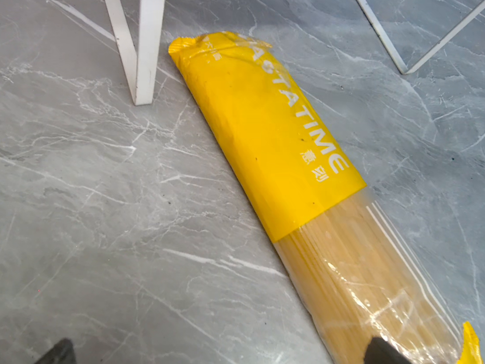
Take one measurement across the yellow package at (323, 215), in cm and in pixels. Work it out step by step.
Physical span ≈ 7.2 cm
Edge pixels: (274, 244), (368, 190)
Span in the image = √((368 − 274)² + (244 − 190)²) = 108 px
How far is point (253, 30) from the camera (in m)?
0.281
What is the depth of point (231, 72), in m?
0.215
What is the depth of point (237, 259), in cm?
19.1
